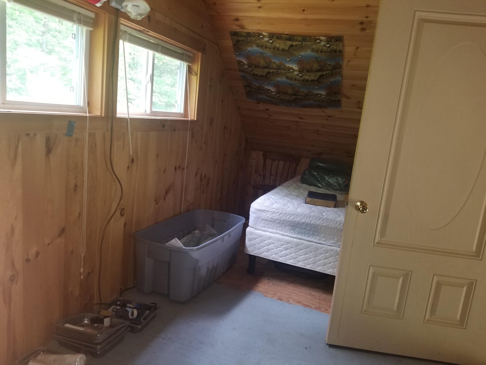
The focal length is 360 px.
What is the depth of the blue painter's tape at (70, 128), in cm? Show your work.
Edge pixels: (72, 120), (68, 136)
True size ≈ 8.5 cm
Apparent size = √((72 - 68)² + (136 - 120)²) = 16 px
Depth = focal length × true size / apparent size = 360 × 8.5 / 16 = 191.2 cm
